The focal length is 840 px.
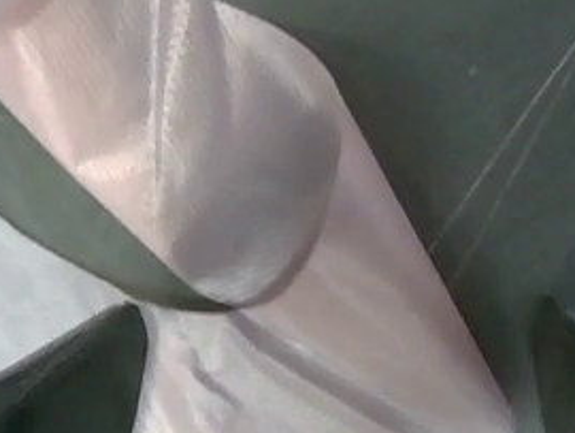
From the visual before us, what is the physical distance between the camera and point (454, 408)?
6.23 inches

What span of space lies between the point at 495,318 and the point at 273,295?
41 mm

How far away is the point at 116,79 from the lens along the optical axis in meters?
0.147

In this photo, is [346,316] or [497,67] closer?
[497,67]

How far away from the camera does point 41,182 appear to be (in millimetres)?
158

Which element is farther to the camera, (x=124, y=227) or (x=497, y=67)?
(x=124, y=227)

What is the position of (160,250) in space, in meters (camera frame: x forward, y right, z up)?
(0.158, -0.023, -0.006)

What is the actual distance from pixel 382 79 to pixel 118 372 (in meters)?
0.063

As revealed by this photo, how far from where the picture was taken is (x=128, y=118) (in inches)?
5.88

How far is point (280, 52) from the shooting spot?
5.48 inches

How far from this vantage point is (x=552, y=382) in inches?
5.37

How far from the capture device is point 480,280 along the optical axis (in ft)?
0.483

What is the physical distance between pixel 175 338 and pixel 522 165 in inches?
2.92

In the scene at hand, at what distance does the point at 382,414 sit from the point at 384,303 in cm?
2.4

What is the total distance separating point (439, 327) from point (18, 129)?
8.5 cm

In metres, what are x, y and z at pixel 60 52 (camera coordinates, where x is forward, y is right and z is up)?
(0.147, -0.039, 0.028)

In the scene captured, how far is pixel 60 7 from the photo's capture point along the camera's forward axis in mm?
144

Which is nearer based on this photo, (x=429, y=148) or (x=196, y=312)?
(x=429, y=148)

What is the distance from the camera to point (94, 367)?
12.4 centimetres

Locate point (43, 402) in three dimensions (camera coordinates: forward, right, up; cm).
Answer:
(10.4, -2.9, -2.2)

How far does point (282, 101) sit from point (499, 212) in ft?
0.137
